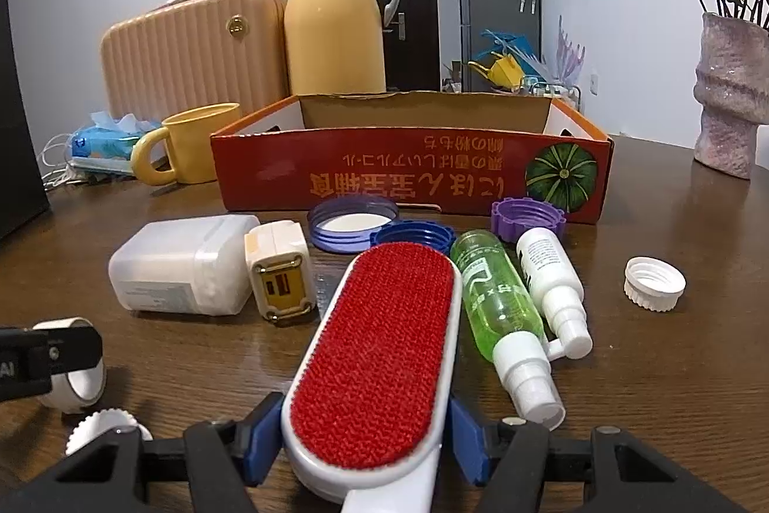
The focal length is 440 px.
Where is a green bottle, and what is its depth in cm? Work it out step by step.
Location: (504, 318)
Opposite edges: (475, 341), (541, 320)
Size in pixels = √((541 - 475)² + (341 - 320)²) = 69 px
Real size ≈ 3.1 cm
Depth = focal length × real size / size in pixels = 440 × 3.1 / 69 = 19.8 cm
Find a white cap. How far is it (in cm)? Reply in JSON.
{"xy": [520, 361], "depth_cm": 16.4}
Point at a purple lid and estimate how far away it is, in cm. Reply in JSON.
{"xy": [513, 215], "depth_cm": 29.2}
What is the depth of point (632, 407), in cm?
16.6
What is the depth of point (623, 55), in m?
1.220
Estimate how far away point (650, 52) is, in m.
1.007
